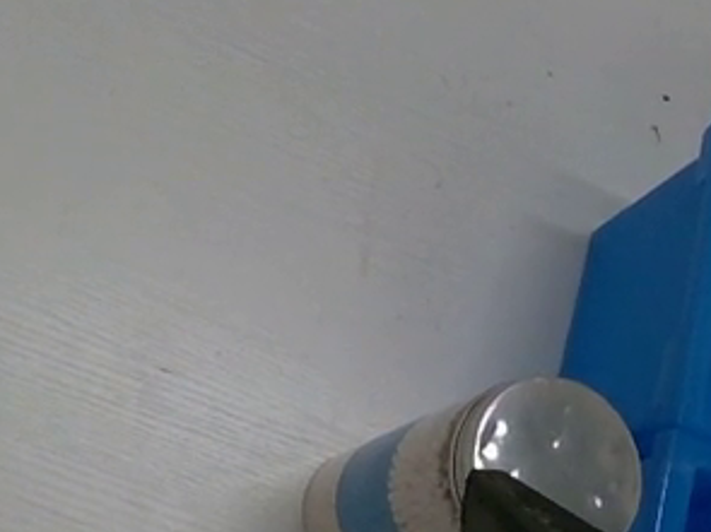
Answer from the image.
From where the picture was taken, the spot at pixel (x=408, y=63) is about 50.8 centimeters away.
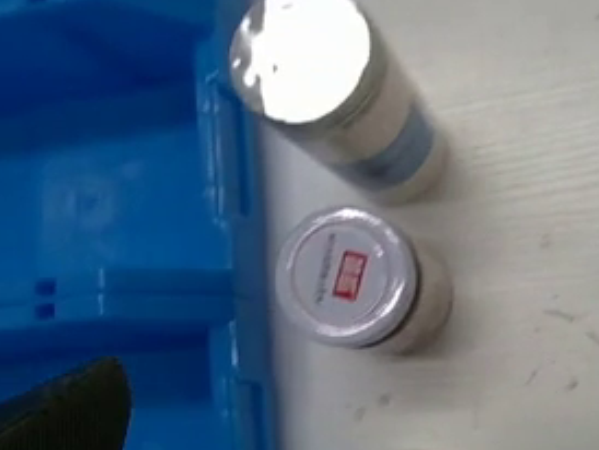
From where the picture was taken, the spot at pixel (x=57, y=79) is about 51.9 centimeters away.
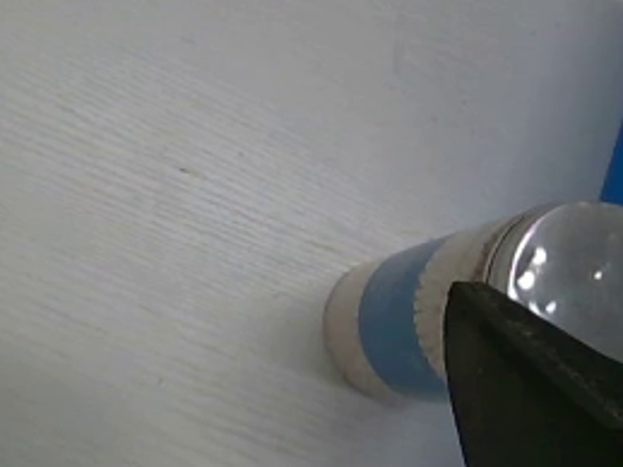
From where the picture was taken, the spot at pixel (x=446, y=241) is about 32.0 centimeters away.
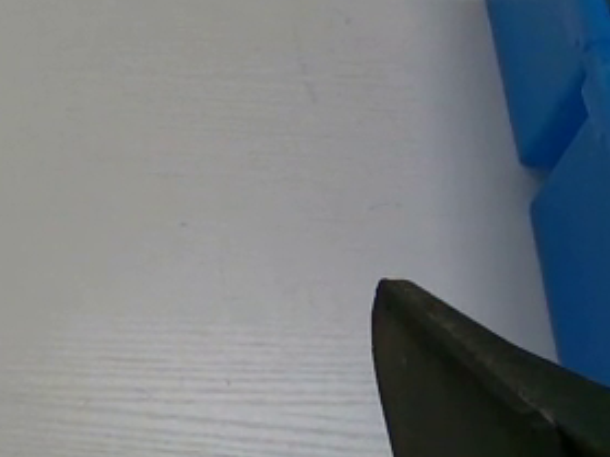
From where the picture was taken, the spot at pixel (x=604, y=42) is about 38.2 centimeters away.
